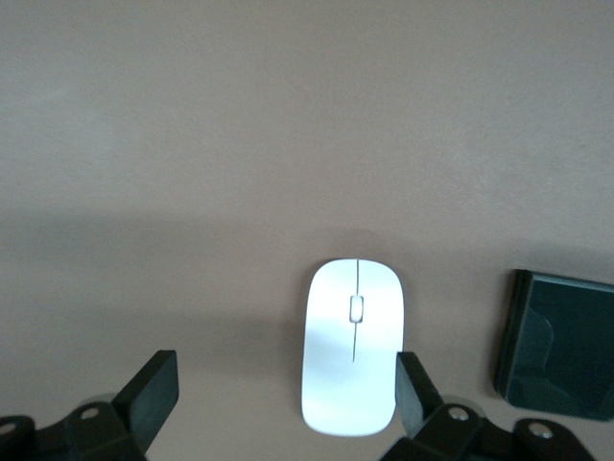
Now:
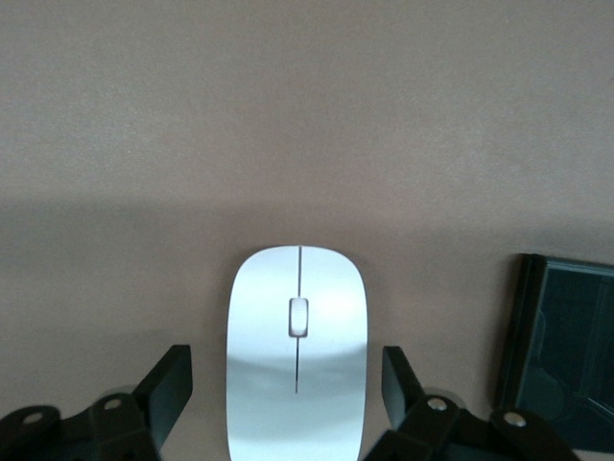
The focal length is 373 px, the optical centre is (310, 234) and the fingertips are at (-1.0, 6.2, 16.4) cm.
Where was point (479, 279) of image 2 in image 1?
[484, 287]
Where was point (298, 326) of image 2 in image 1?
[356, 315]
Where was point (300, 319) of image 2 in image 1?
[357, 310]
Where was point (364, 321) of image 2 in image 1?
[401, 315]
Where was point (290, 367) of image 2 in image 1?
[349, 343]
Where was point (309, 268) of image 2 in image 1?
[364, 275]
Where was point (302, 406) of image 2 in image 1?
[356, 374]
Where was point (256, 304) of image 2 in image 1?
[327, 299]
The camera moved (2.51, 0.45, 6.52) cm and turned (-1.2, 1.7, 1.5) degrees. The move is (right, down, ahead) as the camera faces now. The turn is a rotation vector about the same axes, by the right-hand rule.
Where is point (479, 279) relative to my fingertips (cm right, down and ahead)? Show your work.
In image 1: (484, 287)
Lens distortion: small
Corrected for the turn = (484, 287) rotated by (1.2, -1.7, -1.5) degrees = (471, 274)
Parallax in x = 471 − 479 = -8 px, too small to triangulate
Estimated depth ≈ 16.7 cm
Right of the camera = (x − centre x) × depth / focal length = (479 − 310) × 16.7 / 373 = 7.6 cm
Down from the camera = (y − centre y) × depth / focal length = (279 − 234) × 16.7 / 373 = 2.0 cm
From the fingertips = (right, down, depth) − fingertips = (7.6, 2.0, 16.7) − (-1.0, 6.2, 16.4) = (8.6, -4.2, 0.3) cm
Would closing now pinch that exact spot? no
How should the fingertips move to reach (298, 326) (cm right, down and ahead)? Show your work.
In image 1: (356, 315)
Lens distortion: small
Corrected for the turn = (356, 315) rotated by (1.2, -1.7, -1.5) degrees = (347, 306)
Parallax in x = 347 − 298 = 49 px
Pixels from centre = 347 − 310 = 37 px
Depth = (focal length × move right − pixels from centre × move ahead) / parallax = (373 × 2.51 − 37 × 6.52) / 49 = (936.23 − 241.24) / 49 = 694.99 / 49 = 14.2 cm
Right of the camera = (x − centre x) × depth / focal length = (298 − 310) × 14.2 / 373 = -0.5 cm
Down from the camera = (y − centre y) × depth / focal length = (326 − 234) × 14.2 / 373 = 3.5 cm
From the fingertips = (right, down, depth) − fingertips = (-0.5, 3.5, 14.2) − (-1.0, 6.2, 16.4) = (0.5, -2.7, -2.2) cm
Would closing now pinch that exact spot? no
